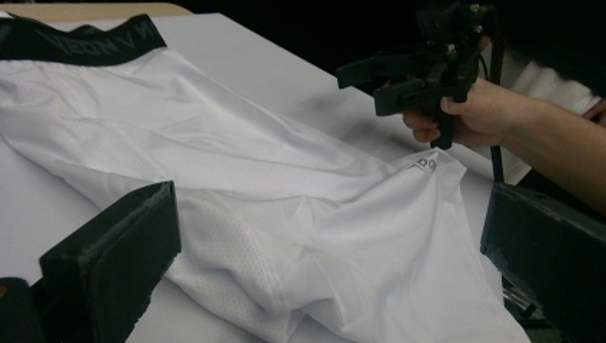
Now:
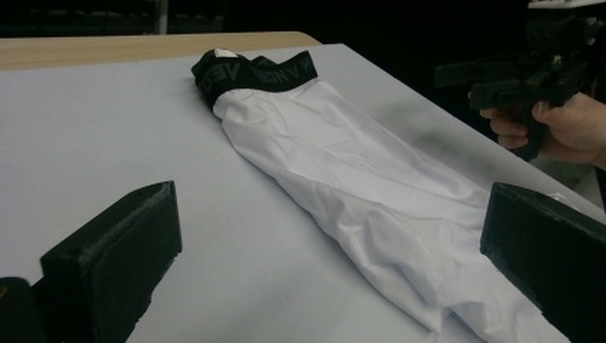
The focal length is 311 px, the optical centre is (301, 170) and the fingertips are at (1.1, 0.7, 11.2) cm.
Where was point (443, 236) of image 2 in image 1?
[302, 217]
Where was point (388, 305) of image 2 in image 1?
[220, 323]
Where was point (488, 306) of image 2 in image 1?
[342, 299]
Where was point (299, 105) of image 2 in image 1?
[132, 80]
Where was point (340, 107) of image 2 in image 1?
[192, 80]
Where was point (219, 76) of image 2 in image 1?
out of view
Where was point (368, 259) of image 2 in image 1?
[185, 267]
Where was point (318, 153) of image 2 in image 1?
[139, 137]
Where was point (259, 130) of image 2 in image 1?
[38, 114]
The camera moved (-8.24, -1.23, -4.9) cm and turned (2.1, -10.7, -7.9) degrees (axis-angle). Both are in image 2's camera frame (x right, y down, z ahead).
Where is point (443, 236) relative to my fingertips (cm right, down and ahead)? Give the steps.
Same point in image 1: (302, 217)
Lens distortion: small
Corrected for the turn = (302, 217) rotated by (-2.1, 10.7, 7.9) degrees = (353, 233)
Shift in x = 353 − 443 = -90 px
Pixels from centre = 353 − 301 = 52 px
Depth = (focal length × move right − pixels from centre × move ahead) ÷ shift = (311 × (-8.24) − 52 × (-4.9)) ÷ (-90) = (-2562.64 − (-254.8)) ÷ (-90) = -2307.84 ÷ (-90) = 25.6 cm
Right of the camera = (x − centre x) × depth ÷ focal length = (443 − 301) × 25.6 ÷ 311 = 11.7 cm
Down from the camera = (y − centre y) × depth ÷ focal length = (236 − 170) × 25.6 ÷ 311 = 5.4 cm
Offset = (right, down, depth) − fingertips = (11.7, 5.4, 25.6) − (1.1, 0.7, 11.2) = (10.6, 4.7, 14.4) cm
Between the fingers? no
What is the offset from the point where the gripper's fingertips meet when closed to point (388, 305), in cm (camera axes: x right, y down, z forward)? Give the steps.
Same point in image 1: (220, 323)
Lens distortion: small
Corrected for the turn = (220, 323) rotated by (-2.1, 10.7, 7.9) degrees = (258, 323)
Shift in x = 258 − 388 = -130 px
Pixels from centre = 258 − 301 = -43 px
Depth = (focal length × move right − pixels from centre × move ahead) ÷ shift = (311 × (-8.24) − (-43) × (-4.9)) ÷ (-130) = (-2562.64 − 210.7) ÷ (-130) = -2773.34 ÷ (-130) = 21.3 cm
Right of the camera = (x − centre x) × depth ÷ focal length = (388 − 301) × 21.3 ÷ 311 = 6.0 cm
Down from the camera = (y − centre y) × depth ÷ focal length = (305 − 170) × 21.3 ÷ 311 = 9.2 cm
Offset = (right, down, depth) − fingertips = (6.0, 9.2, 21.3) − (1.1, 0.7, 11.2) = (4.9, 8.5, 10.1) cm
Between the fingers? no
